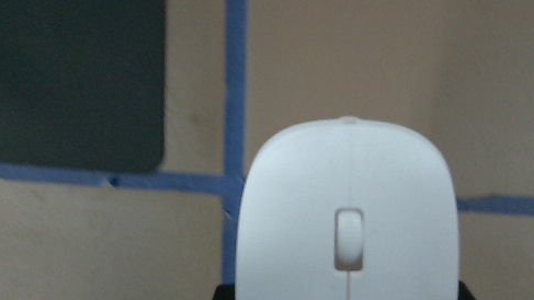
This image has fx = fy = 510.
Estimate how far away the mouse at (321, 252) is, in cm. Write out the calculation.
Real size ≈ 5.9 cm
Edges: (237, 252), (457, 252)
Apparent size = 457 - 237 = 220 px
Depth = focal length * real size / apparent size = 510 * 5.9 / 220 = 13.7 cm
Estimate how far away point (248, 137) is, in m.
0.241
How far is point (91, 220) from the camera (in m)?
0.251
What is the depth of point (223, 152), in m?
0.242
